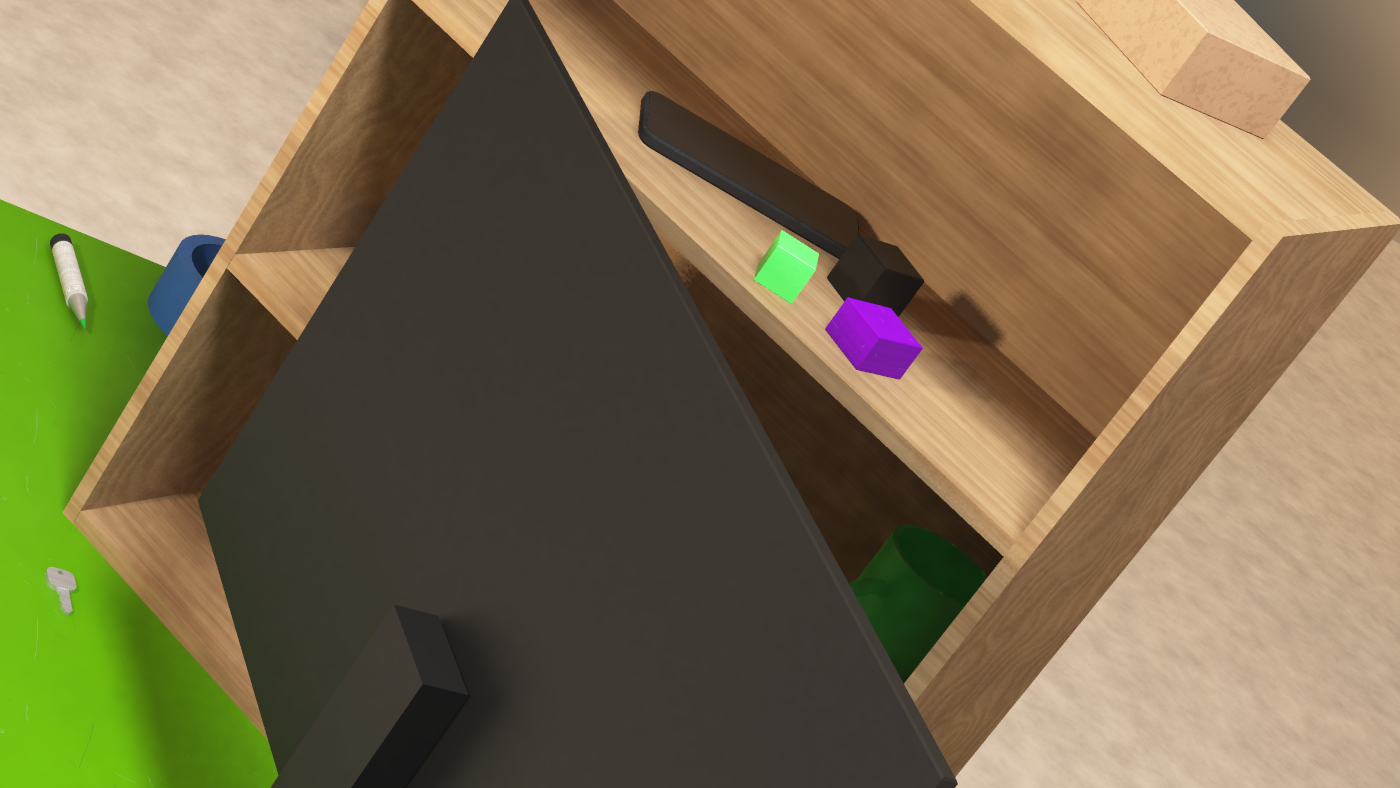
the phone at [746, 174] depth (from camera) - 1.57 m
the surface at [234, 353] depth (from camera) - 1.71 m
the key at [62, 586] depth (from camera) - 1.64 m
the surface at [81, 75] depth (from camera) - 3.71 m
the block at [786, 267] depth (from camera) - 1.46 m
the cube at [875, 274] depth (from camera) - 1.50 m
